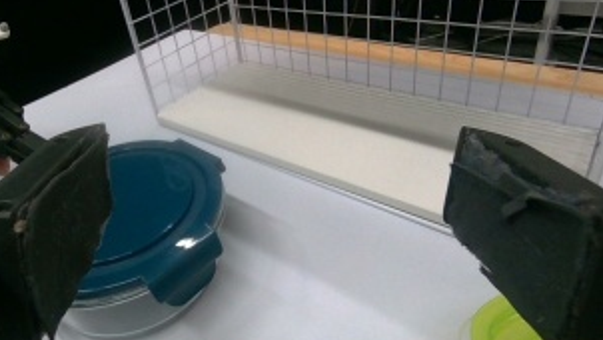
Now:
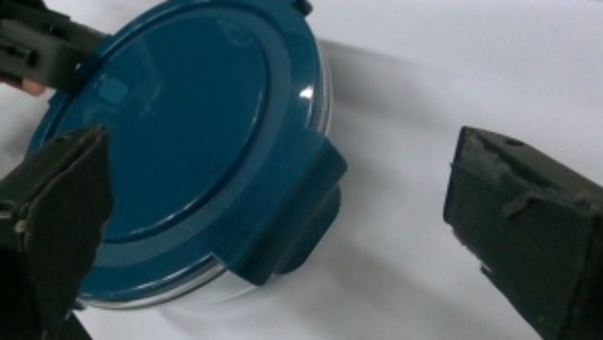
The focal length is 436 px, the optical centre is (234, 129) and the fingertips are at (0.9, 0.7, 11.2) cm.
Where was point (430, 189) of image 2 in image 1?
[268, 292]
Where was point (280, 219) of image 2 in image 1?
[181, 265]
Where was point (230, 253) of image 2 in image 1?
[150, 275]
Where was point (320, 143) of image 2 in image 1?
[212, 232]
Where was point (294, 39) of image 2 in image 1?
[211, 182]
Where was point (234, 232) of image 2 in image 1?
[153, 268]
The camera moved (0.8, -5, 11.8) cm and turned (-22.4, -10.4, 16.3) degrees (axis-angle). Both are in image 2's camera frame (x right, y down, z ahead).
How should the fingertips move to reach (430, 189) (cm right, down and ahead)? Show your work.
In image 1: (268, 292)
Lens distortion: small
With the camera's turn undone = (268, 292) rotated by (22.4, 10.4, -16.3) degrees = (365, 92)
Disparity in y = 92 - 189 = -97 px
Pixels from centre = 92 - 129 = -37 px
Depth = (focal length * move down - pixels from centre * move ahead) / disparity = (436 * (-5) - (-37) * 11.8) / (-97) = (-2180 - (-436.6)) / (-97) = -1743.4 / (-97) = 18.0 cm
Right of the camera = (x - centre x) * depth / focal length = (430 - 234) * 18.0 / 436 = 8.1 cm
Down from the camera = (y - centre y) * depth / focal length = (189 - 129) * 18.0 / 436 = 2.5 cm
Offset = (right, down, depth) - fingertips = (8.1, 2.5, 18.0) - (0.9, 0.7, 11.2) = (7.2, 1.8, 6.8) cm
Is that point where the fingertips would close? no
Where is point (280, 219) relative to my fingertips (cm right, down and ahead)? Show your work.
In image 1: (181, 265)
Lens distortion: small
With the camera's turn undone = (181, 265) rotated by (22.4, 10.4, -16.3) degrees = (276, 90)
Disparity in y = 90 - 219 = -129 px
Pixels from centre = 90 - 129 = -39 px
Depth = (focal length * move down - pixels from centre * move ahead) / disparity = (436 * (-5) - (-39) * 11.8) / (-129) = (-2180 - (-460.2)) / (-129) = -1719.8 / (-129) = 13.3 cm
Right of the camera = (x - centre x) * depth / focal length = (280 - 234) * 13.3 / 436 = 1.4 cm
Down from the camera = (y - centre y) * depth / focal length = (219 - 129) * 13.3 / 436 = 2.7 cm
Offset = (right, down, depth) - fingertips = (1.4, 2.7, 13.3) - (0.9, 0.7, 11.2) = (0.5, 2.0, 2.1) cm
Is that point where the fingertips would close? no
